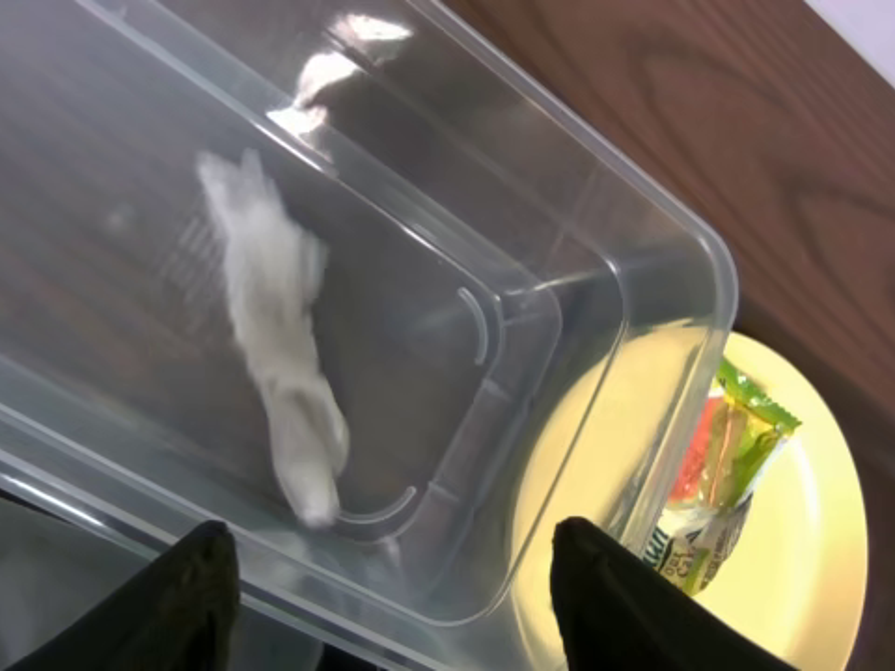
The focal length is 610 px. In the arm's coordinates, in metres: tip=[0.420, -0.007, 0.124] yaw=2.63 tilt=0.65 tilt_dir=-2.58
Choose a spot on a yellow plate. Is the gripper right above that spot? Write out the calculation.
Yellow plate: at (784, 593)
Going straight down, the gripper lands at: (262, 466)
Gap right in the image ≈ 0.242 m
Gap up in the image ≈ -0.065 m
Image right, in the arm's axes = (cos(yaw), sin(yaw)) = (cos(2.63), sin(2.63)) = (-0.872, 0.490)
Image up, in the arm's axes = (-sin(yaw), cos(yaw)) = (-0.490, -0.872)
Move = gap right * image right + gap up * image up = 0.242 * (-0.872, 0.490) + (-0.065) * (-0.490, -0.872) = (-0.179, 0.175) m
New position = tip + move = (0.420, -0.007) + (-0.179, 0.175) = (0.241, 0.168) m
Length of the move = sqrt((-0.179)^2 + 0.175^2) = 0.250 m
Lined up (within 0.02 m)? 0.250 >= 0.02, so no
